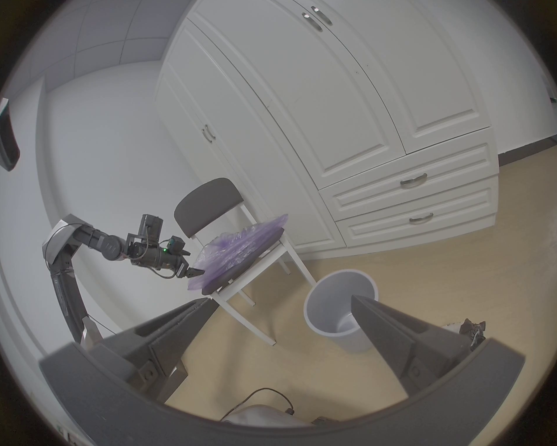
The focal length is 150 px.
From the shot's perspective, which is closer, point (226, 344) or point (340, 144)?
point (340, 144)

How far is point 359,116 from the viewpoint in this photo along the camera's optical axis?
1.422ft

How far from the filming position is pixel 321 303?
490 millimetres

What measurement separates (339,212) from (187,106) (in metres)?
1.112

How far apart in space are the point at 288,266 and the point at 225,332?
2.106 feet

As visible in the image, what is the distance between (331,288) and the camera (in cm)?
50.2

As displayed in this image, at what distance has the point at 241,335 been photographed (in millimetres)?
751

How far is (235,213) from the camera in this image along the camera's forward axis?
1.114 meters

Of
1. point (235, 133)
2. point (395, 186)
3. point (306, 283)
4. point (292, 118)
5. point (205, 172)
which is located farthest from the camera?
point (205, 172)

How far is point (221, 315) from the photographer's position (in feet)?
3.340

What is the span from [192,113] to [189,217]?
659mm

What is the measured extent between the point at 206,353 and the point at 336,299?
89.3cm

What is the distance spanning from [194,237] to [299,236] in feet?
2.043

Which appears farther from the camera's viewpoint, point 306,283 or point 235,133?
point 306,283

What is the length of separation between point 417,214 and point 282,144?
0.668 m

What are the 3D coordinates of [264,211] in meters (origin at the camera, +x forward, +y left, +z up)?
(0.956, 0.091, 0.071)

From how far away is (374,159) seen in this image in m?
0.492

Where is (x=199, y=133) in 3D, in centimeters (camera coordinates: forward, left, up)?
(81.9, 50.2, 57.4)

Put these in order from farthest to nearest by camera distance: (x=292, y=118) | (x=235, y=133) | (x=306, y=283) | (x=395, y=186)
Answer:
1. (x=306, y=283)
2. (x=235, y=133)
3. (x=292, y=118)
4. (x=395, y=186)

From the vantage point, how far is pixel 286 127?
58.2 cm

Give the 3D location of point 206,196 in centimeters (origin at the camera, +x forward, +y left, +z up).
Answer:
(79.1, 39.8, 14.9)

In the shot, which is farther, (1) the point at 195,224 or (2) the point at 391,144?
(1) the point at 195,224

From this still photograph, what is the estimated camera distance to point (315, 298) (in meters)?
0.481
